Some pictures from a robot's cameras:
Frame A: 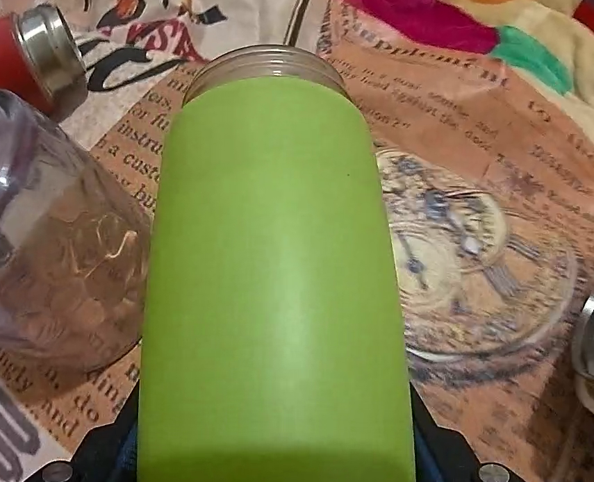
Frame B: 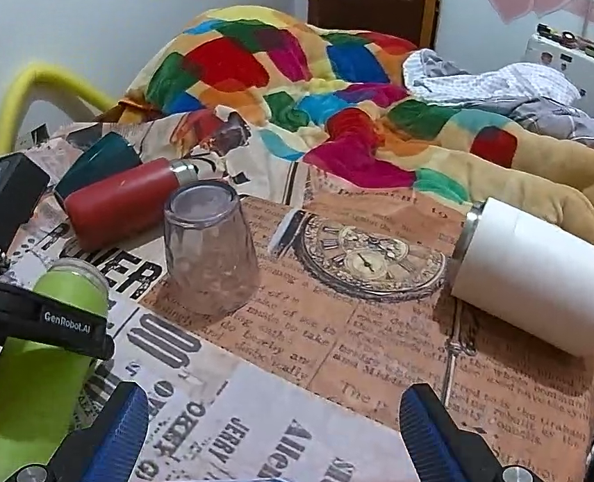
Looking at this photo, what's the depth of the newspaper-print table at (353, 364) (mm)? about 295 millimetres
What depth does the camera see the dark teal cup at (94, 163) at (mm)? about 397 millimetres
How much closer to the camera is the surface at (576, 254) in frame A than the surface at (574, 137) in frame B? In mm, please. 474 millimetres
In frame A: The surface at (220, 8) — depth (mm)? about 334 millimetres
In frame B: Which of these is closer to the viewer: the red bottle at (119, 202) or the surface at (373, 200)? the red bottle at (119, 202)
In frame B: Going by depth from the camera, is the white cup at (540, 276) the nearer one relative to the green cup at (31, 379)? no
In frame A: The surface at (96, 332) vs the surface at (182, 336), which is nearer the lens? the surface at (182, 336)
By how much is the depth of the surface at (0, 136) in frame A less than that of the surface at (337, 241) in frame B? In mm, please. 301 millimetres
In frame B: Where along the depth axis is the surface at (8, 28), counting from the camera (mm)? about 1027 millimetres
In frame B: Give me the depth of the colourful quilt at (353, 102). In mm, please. about 834 millimetres
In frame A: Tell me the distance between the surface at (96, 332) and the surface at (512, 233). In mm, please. about 169 millimetres
